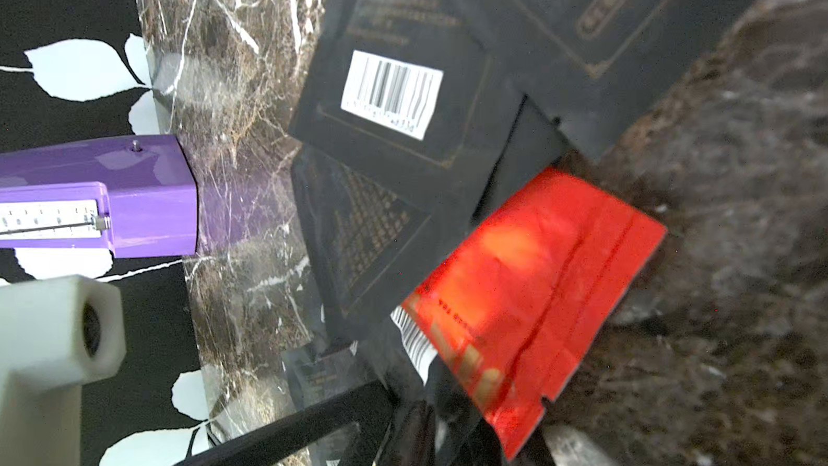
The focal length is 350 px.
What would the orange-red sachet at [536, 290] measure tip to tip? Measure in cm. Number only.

5.6

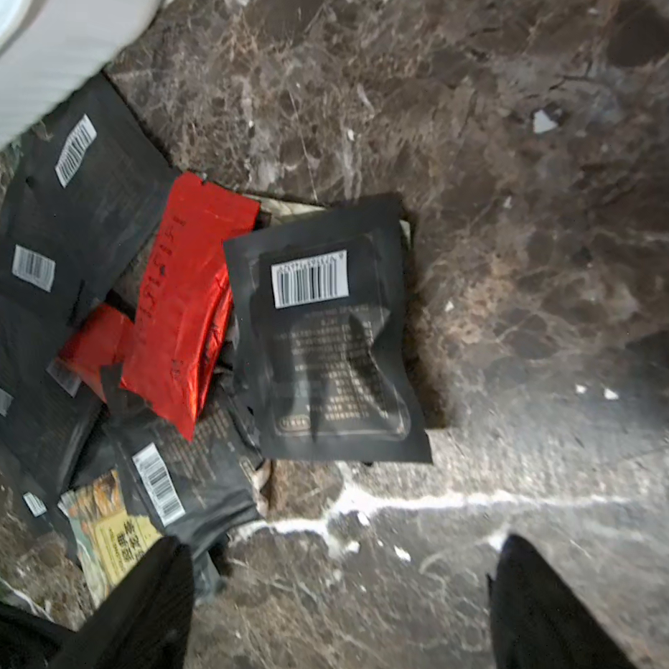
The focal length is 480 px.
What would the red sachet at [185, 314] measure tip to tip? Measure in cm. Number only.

10.8

